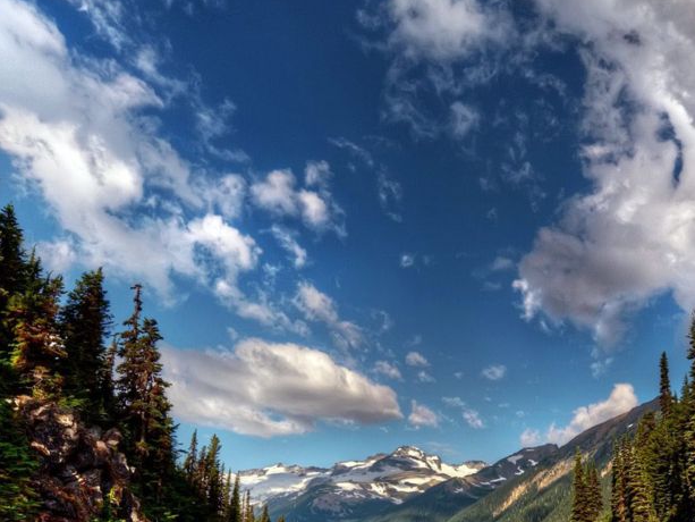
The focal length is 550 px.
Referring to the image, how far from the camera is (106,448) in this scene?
41.7 metres

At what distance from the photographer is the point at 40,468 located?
114 ft

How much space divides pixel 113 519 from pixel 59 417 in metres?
7.90

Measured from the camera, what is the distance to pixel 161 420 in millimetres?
59646

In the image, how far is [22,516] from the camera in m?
29.8

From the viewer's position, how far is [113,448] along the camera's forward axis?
4483 centimetres

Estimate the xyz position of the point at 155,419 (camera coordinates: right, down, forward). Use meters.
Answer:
(-18.69, 16.37, 57.93)

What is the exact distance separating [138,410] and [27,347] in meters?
12.5

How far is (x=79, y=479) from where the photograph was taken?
121 ft

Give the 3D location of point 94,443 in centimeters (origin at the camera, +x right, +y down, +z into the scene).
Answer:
(-1710, 1295, 4037)

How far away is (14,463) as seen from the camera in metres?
32.1

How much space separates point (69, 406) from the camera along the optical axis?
4114cm

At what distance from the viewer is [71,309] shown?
6060cm

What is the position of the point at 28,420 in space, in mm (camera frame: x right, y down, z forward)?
(-19389, 10237, 36955)
